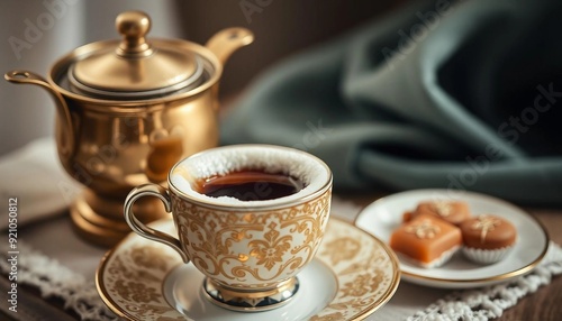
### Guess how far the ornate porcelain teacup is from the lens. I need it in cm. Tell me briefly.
Its depth is about 61.3 cm.

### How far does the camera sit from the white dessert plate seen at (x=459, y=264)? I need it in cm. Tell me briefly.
I'd say 72.1 cm.

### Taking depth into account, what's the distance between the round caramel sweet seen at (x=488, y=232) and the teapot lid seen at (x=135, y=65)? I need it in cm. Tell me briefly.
Around 25.2 cm, point to point.

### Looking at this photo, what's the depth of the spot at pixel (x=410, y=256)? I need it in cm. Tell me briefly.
Somewhere near 71.4 cm.

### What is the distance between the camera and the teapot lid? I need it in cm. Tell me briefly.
It's roughly 73.2 cm from the lens.

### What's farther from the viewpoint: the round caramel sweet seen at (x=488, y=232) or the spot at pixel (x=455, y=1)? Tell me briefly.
Farther: the spot at pixel (x=455, y=1)

